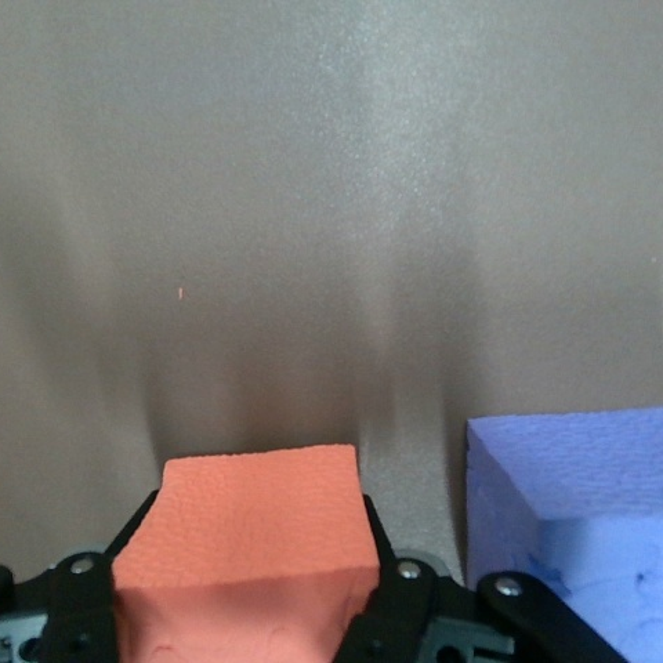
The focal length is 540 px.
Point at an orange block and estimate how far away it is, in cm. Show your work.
Pixel: (249, 565)
Endpoints: (113, 572), (375, 549)
Apparent size = √((375 - 113)² + (572 - 549)²) = 263 px
True size ≈ 5.5 cm
Distance = focal length × true size / apparent size = 540 × 5.5 / 263 = 11.3 cm
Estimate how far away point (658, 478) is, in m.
0.118
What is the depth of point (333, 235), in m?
0.158
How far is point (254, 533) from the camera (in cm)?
11.8
